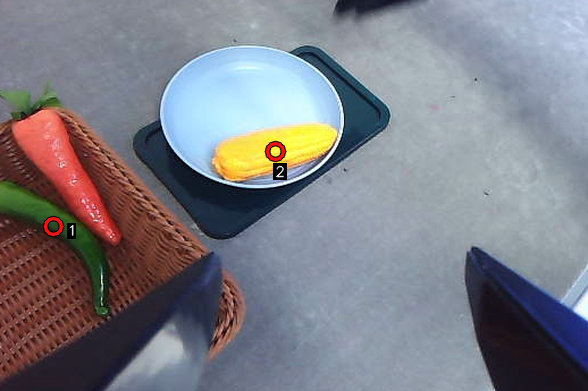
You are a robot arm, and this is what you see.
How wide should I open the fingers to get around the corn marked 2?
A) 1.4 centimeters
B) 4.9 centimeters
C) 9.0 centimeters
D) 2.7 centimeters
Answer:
B
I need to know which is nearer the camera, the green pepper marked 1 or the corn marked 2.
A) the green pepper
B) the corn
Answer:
A
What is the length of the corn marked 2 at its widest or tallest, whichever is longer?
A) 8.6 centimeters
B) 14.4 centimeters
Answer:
B
